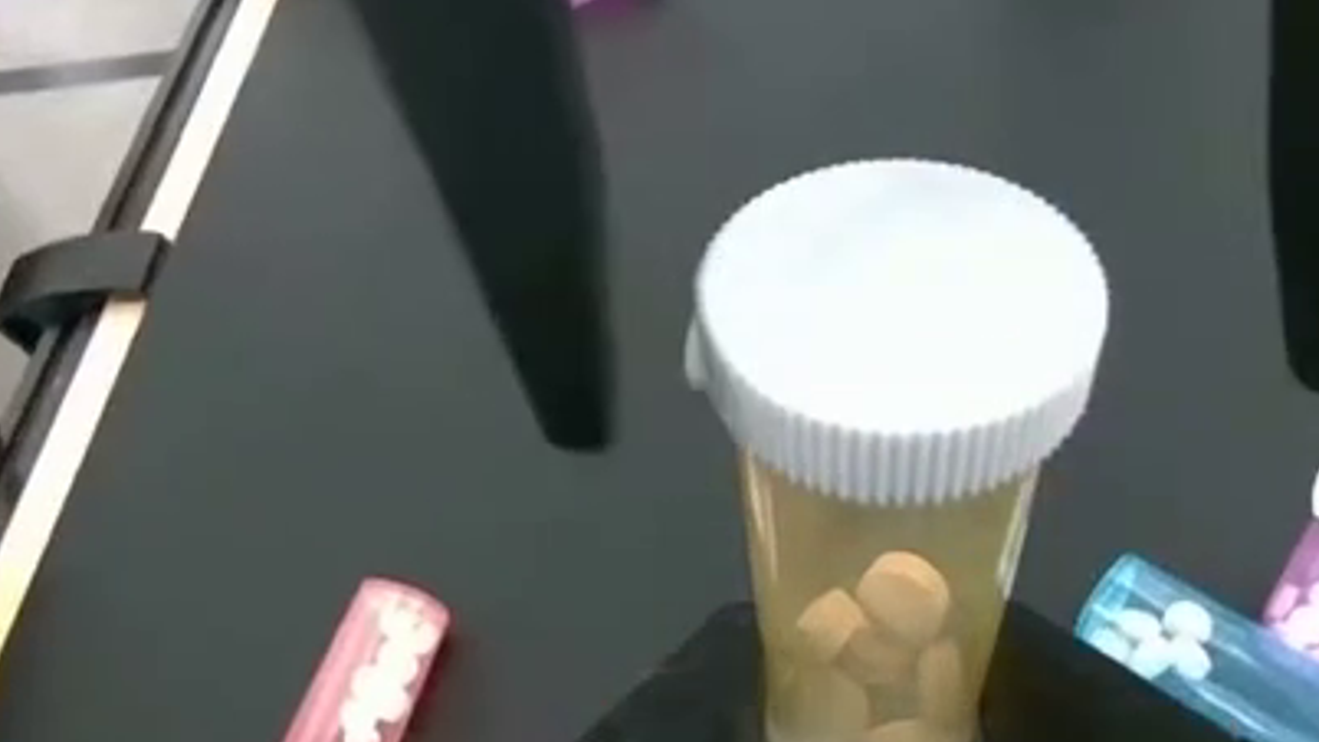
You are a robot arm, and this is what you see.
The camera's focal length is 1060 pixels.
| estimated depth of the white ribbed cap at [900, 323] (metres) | 0.071 |
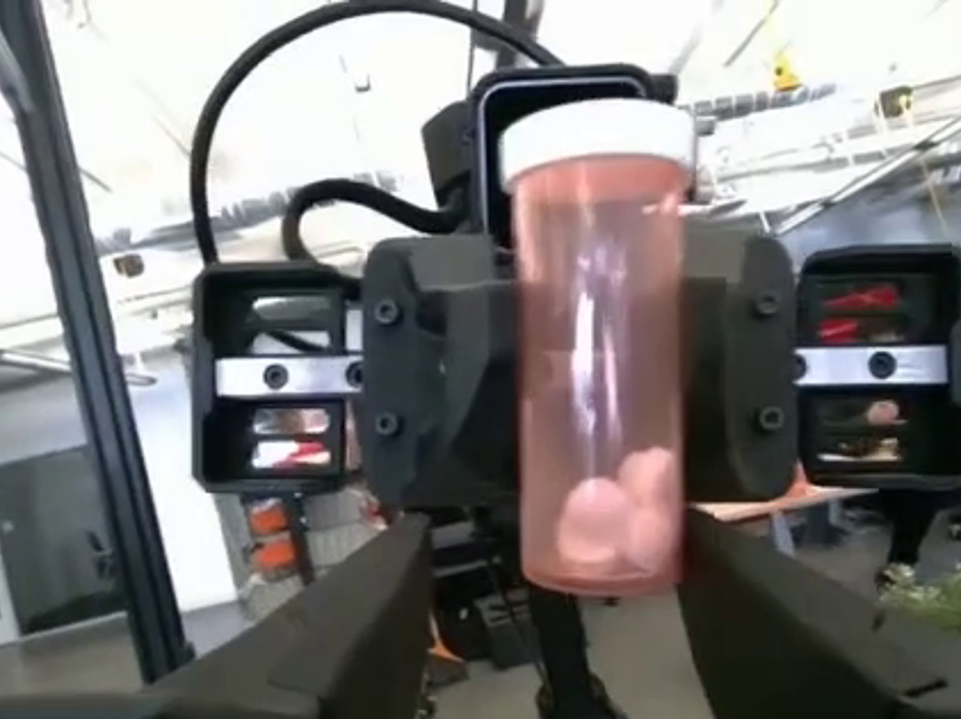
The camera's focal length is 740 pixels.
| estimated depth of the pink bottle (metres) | 0.100 |
